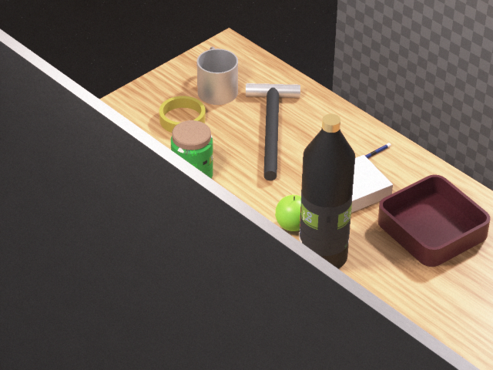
direct distance the bottle at pixel 327,193–the tray at pixel 433,220	0.31 meters
the bottle at pixel 327,193 z-depth	2.35 meters
the jar at pixel 194,145 observed depth	2.56 meters
the tray at pixel 433,220 z-depth	2.57 meters
